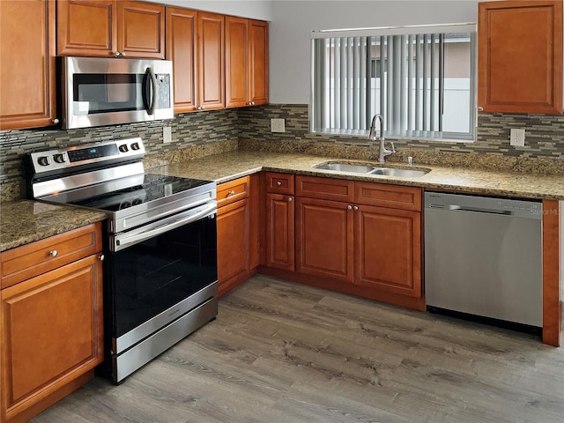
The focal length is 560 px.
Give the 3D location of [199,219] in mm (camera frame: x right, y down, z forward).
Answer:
(-473, 48, 3236)

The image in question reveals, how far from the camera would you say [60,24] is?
8.87ft

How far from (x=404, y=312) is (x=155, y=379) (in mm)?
1645

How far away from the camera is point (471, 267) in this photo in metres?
3.34

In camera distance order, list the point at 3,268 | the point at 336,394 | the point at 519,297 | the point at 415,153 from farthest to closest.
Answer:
1. the point at 415,153
2. the point at 519,297
3. the point at 336,394
4. the point at 3,268

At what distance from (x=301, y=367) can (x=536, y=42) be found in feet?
7.37

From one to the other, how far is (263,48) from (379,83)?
3.20 ft

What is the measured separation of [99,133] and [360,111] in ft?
6.48

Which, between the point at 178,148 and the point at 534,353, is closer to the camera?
the point at 534,353

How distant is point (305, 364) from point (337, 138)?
201cm

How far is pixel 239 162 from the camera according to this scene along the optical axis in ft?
13.5

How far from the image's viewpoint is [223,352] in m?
3.07

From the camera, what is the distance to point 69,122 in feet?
9.14

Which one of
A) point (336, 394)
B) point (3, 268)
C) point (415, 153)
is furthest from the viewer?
point (415, 153)

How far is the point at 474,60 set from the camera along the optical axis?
12.5 feet

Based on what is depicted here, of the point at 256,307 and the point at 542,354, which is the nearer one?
the point at 542,354

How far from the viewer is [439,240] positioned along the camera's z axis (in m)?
3.42

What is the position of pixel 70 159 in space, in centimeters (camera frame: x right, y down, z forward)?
(-116, -28, 310)

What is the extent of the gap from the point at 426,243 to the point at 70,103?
218 centimetres

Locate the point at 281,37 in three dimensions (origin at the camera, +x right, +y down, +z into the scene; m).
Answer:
(0.00, -1.38, 4.48)

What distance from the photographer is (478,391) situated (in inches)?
106

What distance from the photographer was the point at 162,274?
9.71 ft

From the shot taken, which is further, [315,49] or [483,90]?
[315,49]
